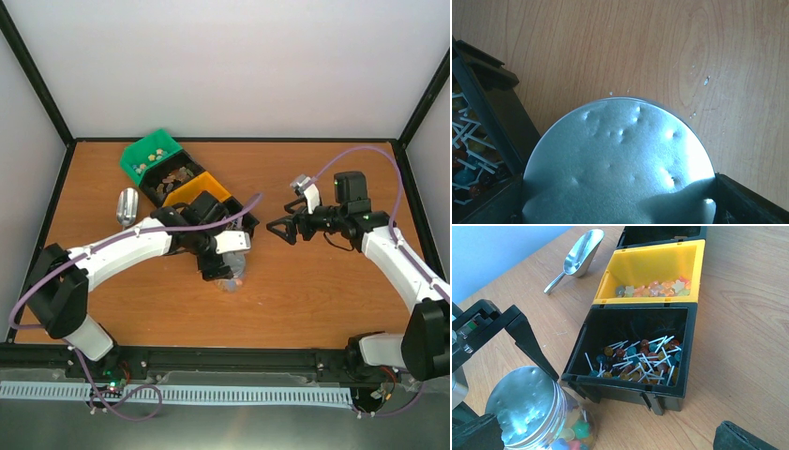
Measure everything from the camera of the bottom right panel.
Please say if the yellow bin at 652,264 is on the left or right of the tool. Right.
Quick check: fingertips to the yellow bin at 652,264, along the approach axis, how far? Approx. 0.320 m.
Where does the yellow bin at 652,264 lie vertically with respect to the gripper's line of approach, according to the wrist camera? Up: 0.043 m.
